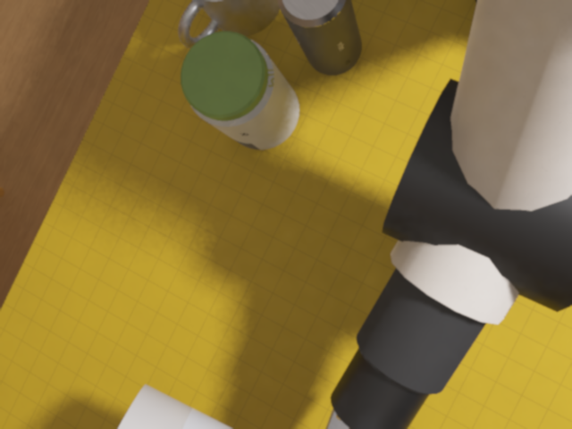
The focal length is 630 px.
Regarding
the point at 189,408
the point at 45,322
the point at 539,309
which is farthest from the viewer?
the point at 45,322

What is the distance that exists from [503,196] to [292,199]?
0.917 feet

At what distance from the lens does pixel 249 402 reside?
1.924 feet

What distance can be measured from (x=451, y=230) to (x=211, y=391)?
0.328 m

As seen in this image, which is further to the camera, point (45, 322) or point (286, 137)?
point (45, 322)

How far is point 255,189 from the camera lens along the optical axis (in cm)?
60.0

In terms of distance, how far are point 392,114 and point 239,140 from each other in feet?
0.472

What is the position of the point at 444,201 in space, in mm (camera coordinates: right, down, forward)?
(89, -7, 353)

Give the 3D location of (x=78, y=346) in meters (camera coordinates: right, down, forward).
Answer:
(-0.207, 0.131, 0.626)

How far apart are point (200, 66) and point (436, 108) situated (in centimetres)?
20.0

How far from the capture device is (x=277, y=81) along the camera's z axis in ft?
1.635

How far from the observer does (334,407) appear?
42.9cm

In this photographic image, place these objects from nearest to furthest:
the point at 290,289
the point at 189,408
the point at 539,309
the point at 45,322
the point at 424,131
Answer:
the point at 424,131 < the point at 189,408 < the point at 539,309 < the point at 290,289 < the point at 45,322

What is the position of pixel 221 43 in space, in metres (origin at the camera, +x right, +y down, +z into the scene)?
(-0.049, -0.130, 0.476)

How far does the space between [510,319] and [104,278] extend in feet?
1.265

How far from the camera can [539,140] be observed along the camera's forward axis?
0.298 metres

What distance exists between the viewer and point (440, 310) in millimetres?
381

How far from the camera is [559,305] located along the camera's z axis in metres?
0.365

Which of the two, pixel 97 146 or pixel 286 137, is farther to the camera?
pixel 97 146

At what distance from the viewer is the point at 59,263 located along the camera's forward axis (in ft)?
2.088

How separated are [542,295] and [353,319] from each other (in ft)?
0.763

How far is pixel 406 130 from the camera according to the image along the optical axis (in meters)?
0.575
